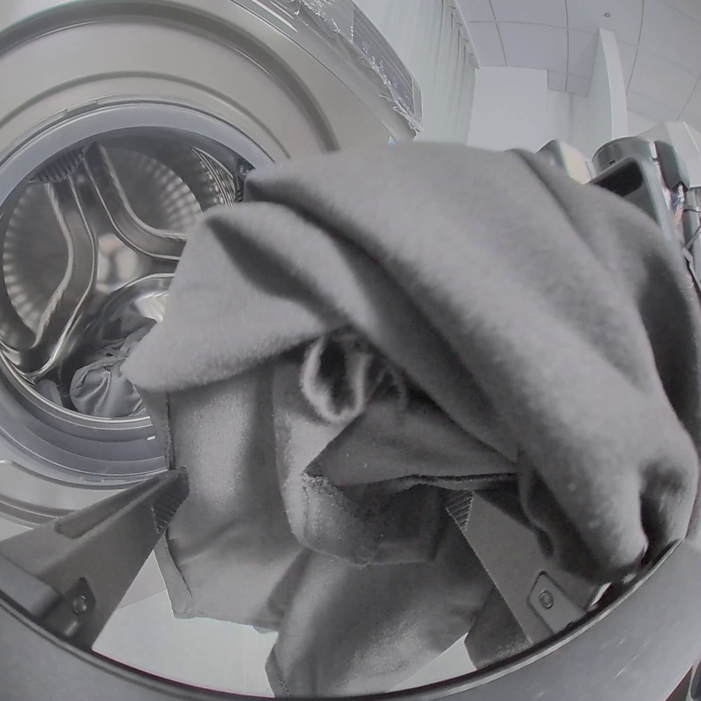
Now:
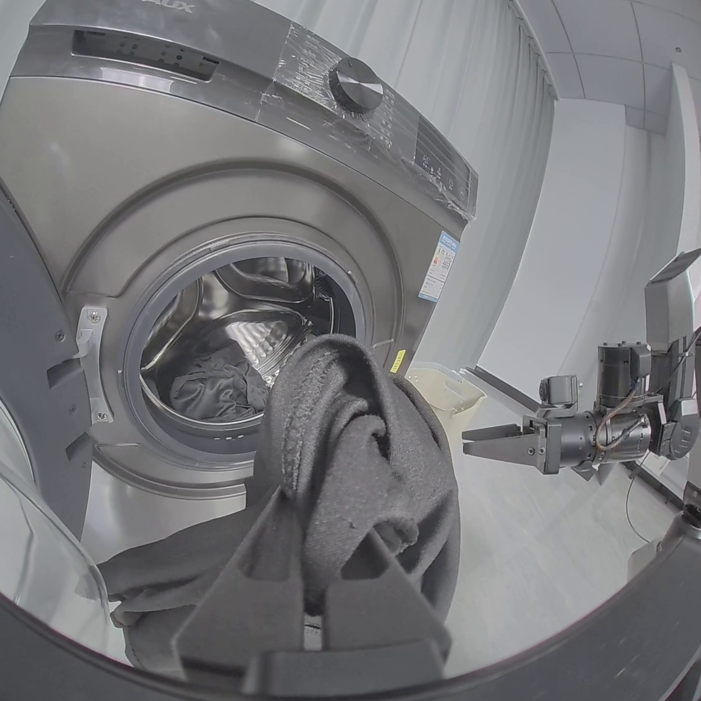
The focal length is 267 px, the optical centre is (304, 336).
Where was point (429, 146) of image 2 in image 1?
[368, 35]
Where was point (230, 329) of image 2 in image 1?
[142, 303]
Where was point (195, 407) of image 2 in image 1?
[103, 404]
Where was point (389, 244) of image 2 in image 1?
[331, 137]
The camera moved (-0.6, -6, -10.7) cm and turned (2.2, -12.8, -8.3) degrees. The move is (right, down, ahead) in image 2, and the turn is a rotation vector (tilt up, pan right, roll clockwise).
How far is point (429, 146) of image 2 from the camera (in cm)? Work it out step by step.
In image 1: (368, 35)
Lens distortion: too large to triangulate
Estimated depth ≈ 28.1 cm
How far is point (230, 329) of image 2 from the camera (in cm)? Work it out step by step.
In image 1: (142, 303)
Lens distortion: too large to triangulate
Estimated depth ≈ 60.1 cm
